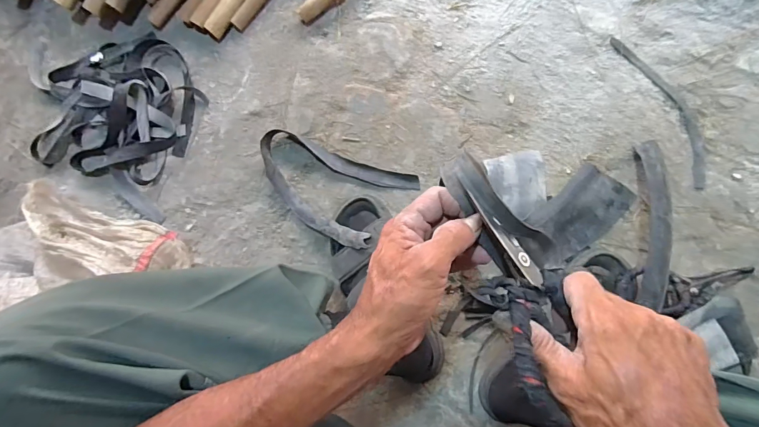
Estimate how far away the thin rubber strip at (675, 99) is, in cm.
61.5
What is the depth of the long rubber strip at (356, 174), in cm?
64.1
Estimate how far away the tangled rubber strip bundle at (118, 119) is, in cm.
71.4
